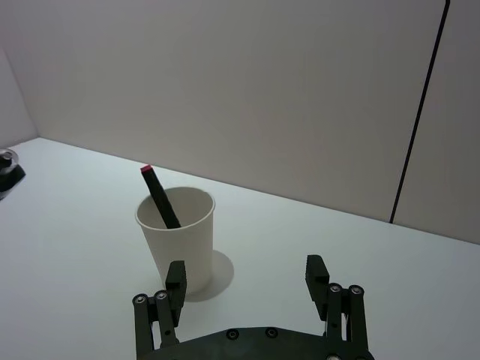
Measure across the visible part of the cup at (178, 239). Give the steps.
True size ~ 7.6 cm
Edge pixels: (146, 238), (212, 241)
Size in the image = sqrt((212 - 146)**2 + (241 - 238)**2) = 66 px
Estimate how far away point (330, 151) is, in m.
0.467
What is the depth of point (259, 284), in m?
0.380
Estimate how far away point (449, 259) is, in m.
0.402
